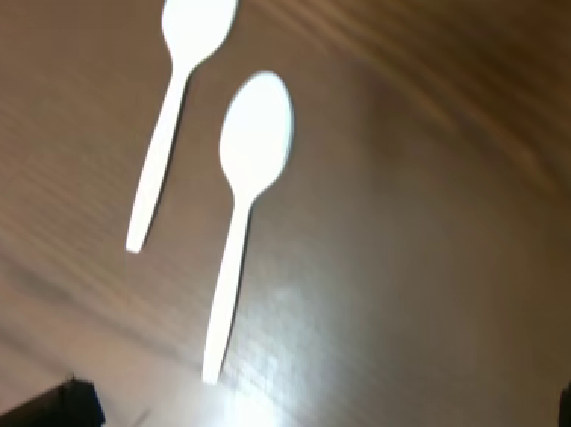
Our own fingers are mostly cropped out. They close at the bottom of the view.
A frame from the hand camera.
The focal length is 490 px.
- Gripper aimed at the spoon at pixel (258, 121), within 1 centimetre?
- no
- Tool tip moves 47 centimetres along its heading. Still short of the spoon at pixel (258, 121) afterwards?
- no
